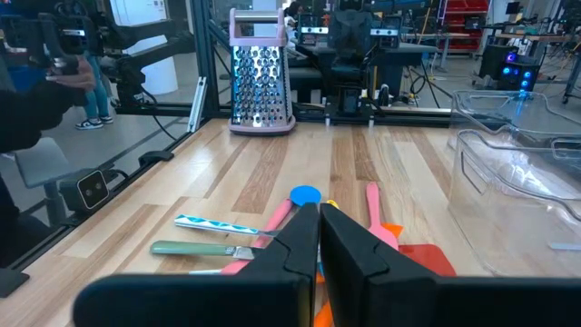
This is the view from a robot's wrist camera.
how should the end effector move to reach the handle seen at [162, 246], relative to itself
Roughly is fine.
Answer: 158 millimetres to the left, 145 millimetres down, 183 millimetres forward
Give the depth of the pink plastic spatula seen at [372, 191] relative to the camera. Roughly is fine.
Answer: 446 millimetres
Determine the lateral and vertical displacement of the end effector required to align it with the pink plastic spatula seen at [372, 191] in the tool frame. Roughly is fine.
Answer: 110 millimetres to the right, 136 millimetres down
